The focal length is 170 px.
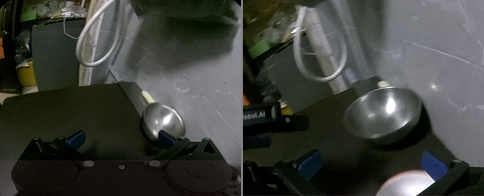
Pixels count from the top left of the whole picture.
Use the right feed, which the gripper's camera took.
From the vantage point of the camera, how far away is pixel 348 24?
20.59 inches

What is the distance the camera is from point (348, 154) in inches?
10.76

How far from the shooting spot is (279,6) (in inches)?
57.48

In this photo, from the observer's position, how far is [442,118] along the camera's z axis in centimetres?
19.0

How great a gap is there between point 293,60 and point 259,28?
1039 mm

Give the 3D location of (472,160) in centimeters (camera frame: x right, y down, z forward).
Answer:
(11.7, 6.6, 14.9)

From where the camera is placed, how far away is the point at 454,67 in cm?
13.1

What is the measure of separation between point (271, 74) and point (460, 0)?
1097 mm

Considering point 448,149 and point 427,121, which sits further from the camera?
point 427,121

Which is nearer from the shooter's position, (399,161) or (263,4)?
(399,161)

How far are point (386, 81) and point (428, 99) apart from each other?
7.18 inches

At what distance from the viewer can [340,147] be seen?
29.4 cm

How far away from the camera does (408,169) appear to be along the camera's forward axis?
0.214m

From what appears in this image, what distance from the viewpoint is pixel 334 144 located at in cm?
30.7

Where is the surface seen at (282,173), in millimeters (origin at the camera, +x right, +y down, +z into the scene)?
(-41, 36, 73)

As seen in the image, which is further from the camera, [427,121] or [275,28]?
[275,28]

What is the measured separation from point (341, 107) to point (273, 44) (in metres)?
1.544
